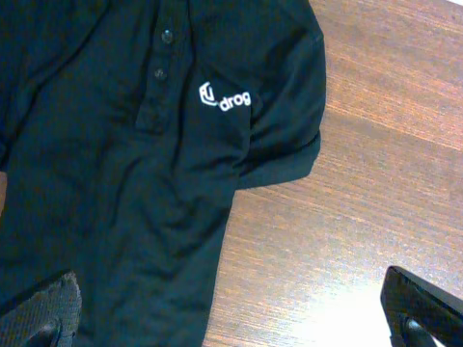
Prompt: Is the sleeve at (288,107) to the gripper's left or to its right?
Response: Right.

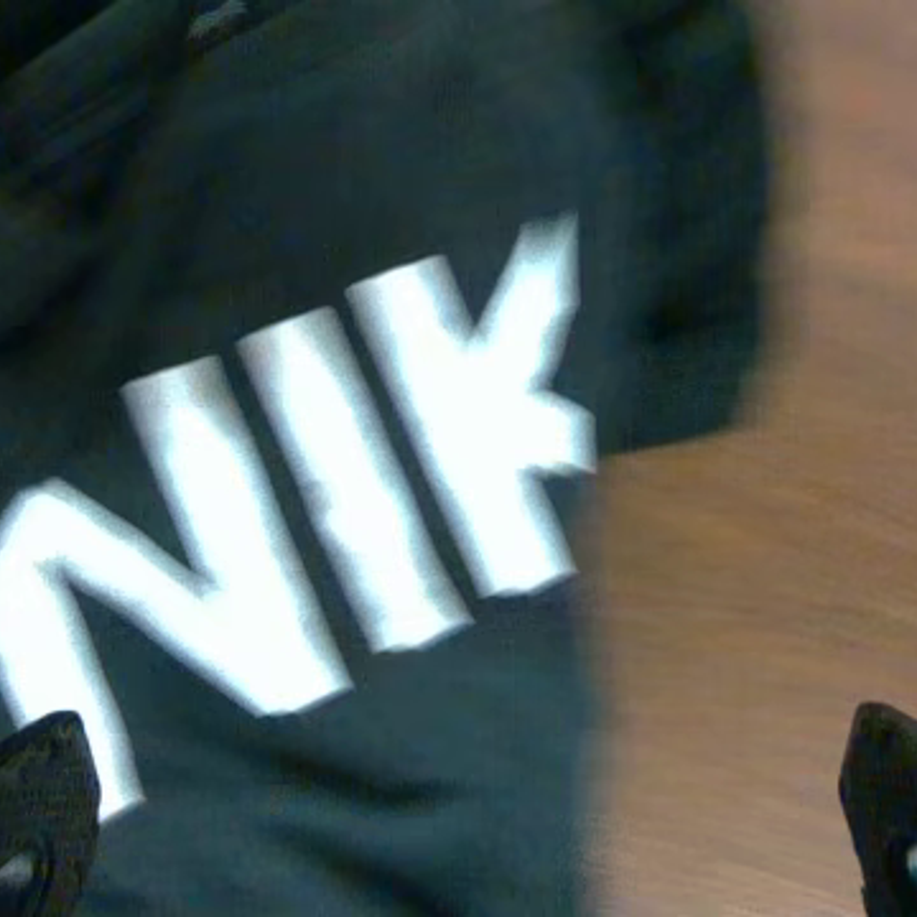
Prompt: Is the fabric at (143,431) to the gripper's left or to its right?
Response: Left.

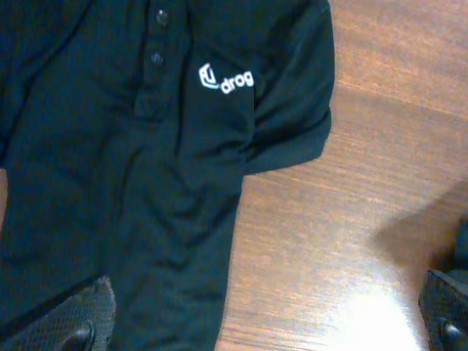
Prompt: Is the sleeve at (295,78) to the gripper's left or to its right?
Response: Right.

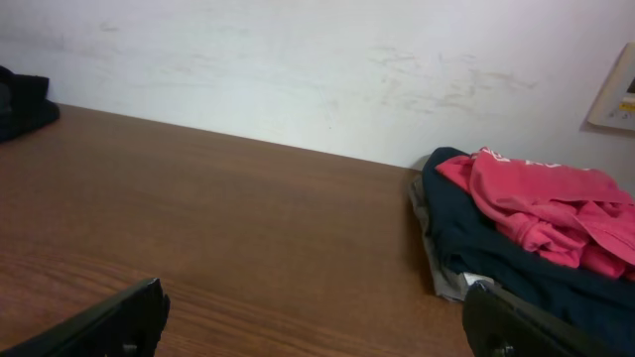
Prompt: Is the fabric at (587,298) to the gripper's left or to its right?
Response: Right.

